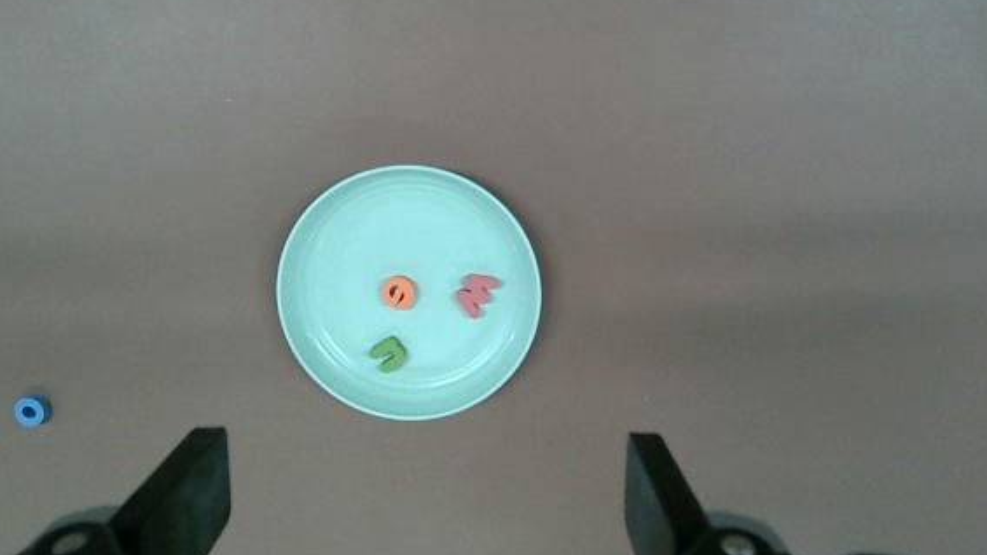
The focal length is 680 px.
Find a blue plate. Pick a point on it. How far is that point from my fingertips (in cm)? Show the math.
Where the fingertips would meet: pixel (433, 447), depth: about 16.4 cm
Blue plate: pixel (428, 226), depth: about 51.3 cm
Forward = object depth - fingertip depth = 51.3 - 16.4 = 34.9 cm
Right of the fingertips: about -2.6 cm
Down from the fingertips: about -4.1 cm
Distance = sqrt(forward^2 + right^2 + down^2) = sqrt(34.9^2 + (-2.6)^2 + (-4.1)^2) = 35.2 cm
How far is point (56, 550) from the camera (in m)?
0.10
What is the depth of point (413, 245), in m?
0.52
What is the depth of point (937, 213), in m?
0.50
